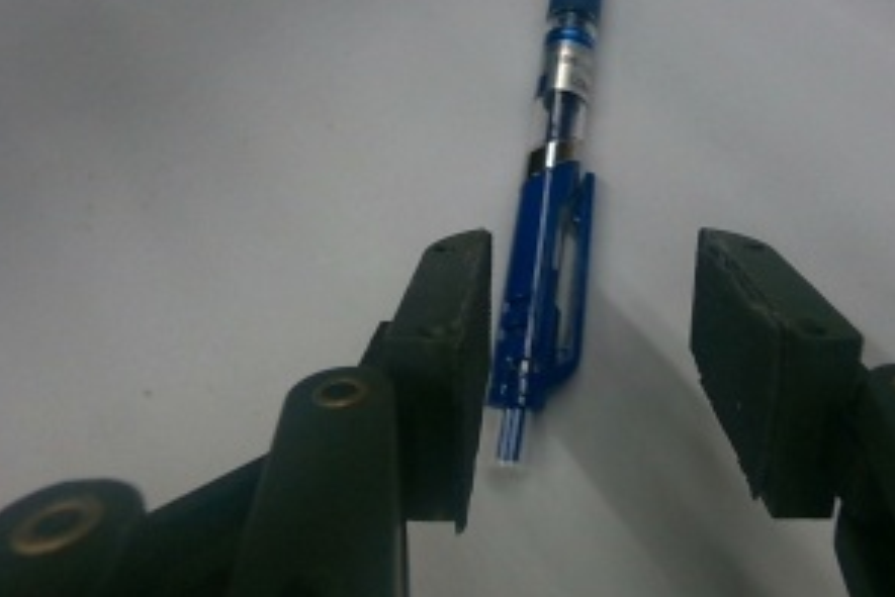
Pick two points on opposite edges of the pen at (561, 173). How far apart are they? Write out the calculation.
Real size ≈ 1.4 cm
Endpoints: (525, 169), (594, 178)
Size in the image = sqrt((594 - 525)^2 + (178 - 169)^2) = 70 px
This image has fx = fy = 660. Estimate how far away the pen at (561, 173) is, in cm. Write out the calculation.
Depth = focal length * real size / size in the image = 660 * 1.4 / 70 = 13.2 cm
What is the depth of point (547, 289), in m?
0.12
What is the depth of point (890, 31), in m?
0.14
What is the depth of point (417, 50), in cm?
15.9
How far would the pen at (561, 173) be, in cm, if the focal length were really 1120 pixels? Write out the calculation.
Depth = focal length * real size / size in the image = 1120 * 1.4 / 70 = 22.4 cm
